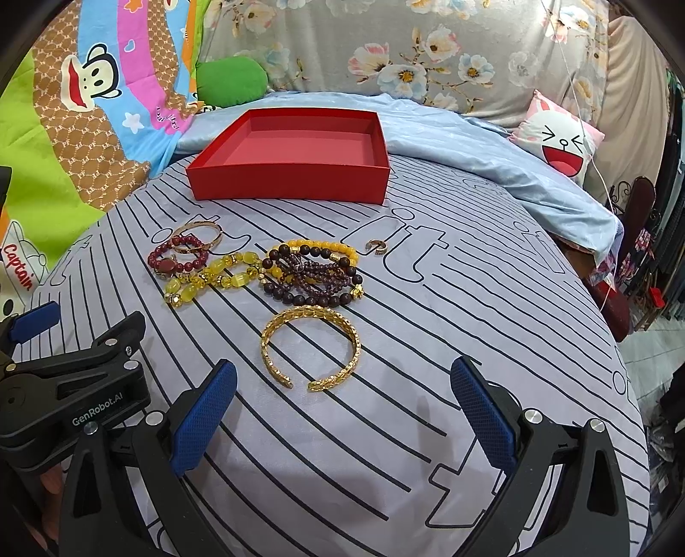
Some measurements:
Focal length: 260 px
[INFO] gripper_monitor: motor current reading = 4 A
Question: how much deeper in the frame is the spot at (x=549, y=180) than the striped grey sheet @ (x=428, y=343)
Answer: 30.2 cm

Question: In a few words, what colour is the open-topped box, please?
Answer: It is red.

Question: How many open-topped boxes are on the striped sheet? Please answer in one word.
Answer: One

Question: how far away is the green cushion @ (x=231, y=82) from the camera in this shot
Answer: 75.7 cm

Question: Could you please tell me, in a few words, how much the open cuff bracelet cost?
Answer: Sorry, the photo can't tell.

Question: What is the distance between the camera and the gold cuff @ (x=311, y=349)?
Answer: 15.6 cm

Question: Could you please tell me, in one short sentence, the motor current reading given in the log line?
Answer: The motor current reading is 4 A.

